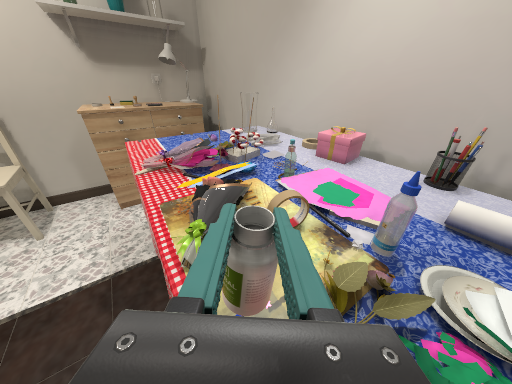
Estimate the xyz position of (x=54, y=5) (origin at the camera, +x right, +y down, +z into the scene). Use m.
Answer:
(-1.277, -1.182, 1.198)

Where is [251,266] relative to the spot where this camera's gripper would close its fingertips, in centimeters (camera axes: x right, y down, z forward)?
(-0.2, 3.6, -2.5)

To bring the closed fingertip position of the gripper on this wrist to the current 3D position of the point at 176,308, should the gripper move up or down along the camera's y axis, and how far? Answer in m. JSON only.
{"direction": "down", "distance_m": 0.020}

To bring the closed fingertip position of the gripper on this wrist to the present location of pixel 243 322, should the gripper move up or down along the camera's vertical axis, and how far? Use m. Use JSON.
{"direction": "down", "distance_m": 0.018}

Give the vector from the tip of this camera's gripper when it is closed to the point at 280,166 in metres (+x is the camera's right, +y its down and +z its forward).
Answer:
(0.094, -0.116, 0.545)

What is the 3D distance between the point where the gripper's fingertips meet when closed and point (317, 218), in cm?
31.3

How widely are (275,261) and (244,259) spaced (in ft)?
0.087

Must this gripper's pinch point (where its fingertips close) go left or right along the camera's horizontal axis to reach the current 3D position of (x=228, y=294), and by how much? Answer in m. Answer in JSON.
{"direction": "left", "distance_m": 0.023}

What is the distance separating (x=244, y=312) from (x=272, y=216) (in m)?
0.095

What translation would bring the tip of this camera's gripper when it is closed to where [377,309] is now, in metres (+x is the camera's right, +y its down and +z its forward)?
(0.153, 0.127, 0.069)

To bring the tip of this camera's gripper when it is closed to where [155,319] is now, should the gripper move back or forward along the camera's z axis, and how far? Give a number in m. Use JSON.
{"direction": "back", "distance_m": 0.115}

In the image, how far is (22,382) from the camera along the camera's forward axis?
29.27 inches

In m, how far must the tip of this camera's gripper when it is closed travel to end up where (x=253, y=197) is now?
0.348

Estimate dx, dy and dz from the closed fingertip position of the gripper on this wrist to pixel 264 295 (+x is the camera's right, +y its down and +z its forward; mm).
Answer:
(9, 72, 0)

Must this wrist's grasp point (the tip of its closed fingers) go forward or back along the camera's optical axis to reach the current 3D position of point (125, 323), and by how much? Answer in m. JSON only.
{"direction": "back", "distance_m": 0.116}

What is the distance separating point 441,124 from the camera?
63.6 centimetres

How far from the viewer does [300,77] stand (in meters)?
1.042

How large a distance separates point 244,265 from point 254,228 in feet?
0.160

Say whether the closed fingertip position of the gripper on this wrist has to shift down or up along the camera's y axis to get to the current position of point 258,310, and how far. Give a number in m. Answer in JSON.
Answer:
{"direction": "down", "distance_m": 0.091}

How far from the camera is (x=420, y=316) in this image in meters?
0.258
